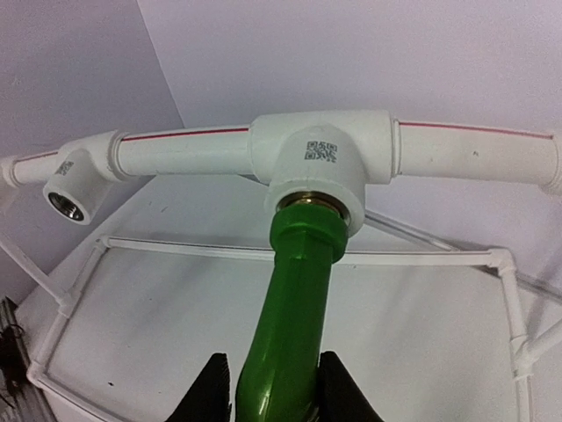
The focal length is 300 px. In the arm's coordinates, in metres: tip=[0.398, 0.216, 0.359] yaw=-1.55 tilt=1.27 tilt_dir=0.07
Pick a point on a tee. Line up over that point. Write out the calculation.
Tee: at (320, 168)
Where the gripper would land: (281, 363)
Error right in the image ≈ 0.021 m
Error up in the image ≈ 0.051 m
Image right, in the arm's axes = (cos(yaw), sin(yaw)) = (cos(-1.55), sin(-1.55)) = (0.021, -1.000)
Image up, in the arm's axes = (-sin(yaw), cos(yaw)) = (1.000, 0.021)
Move = error right · image right + error up · image up = 0.021 · (0.021, -1.000) + 0.051 · (1.000, 0.021) = (0.051, -0.020) m
Goal = tip + move = (0.398, 0.216) + (0.051, -0.020) = (0.449, 0.196) m
Length of the move = √(0.051² + (-0.020)²) = 0.055 m
Lined up already (within 0.02 m)? 0.055 ≥ 0.02, so no
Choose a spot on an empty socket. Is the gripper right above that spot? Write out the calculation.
Empty socket: at (71, 198)
Where the gripper would land: (281, 363)
Error right in the image ≈ -0.114 m
Error up in the image ≈ 0.078 m
Image right, in the arm's axes = (cos(yaw), sin(yaw)) = (cos(-1.55), sin(-1.55)) = (0.021, -1.000)
Image up, in the arm's axes = (-sin(yaw), cos(yaw)) = (1.000, 0.021)
Move = error right · image right + error up · image up = -0.114 · (0.021, -1.000) + 0.078 · (1.000, 0.021) = (0.076, 0.116) m
Goal = tip + move = (0.398, 0.216) + (0.076, 0.116) = (0.474, 0.332) m
Length of the move = √(0.076² + 0.116²) = 0.139 m
Lined up (within 0.02 m)? 0.139 ≥ 0.02, so no
